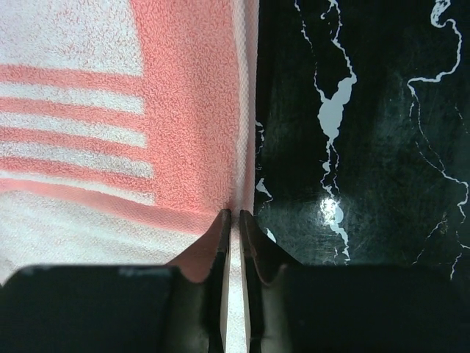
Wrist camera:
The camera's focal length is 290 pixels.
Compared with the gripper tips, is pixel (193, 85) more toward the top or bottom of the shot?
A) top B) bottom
A
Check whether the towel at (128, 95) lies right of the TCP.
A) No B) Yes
A
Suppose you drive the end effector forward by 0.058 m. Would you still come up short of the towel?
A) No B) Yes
A
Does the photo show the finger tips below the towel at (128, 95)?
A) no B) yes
B
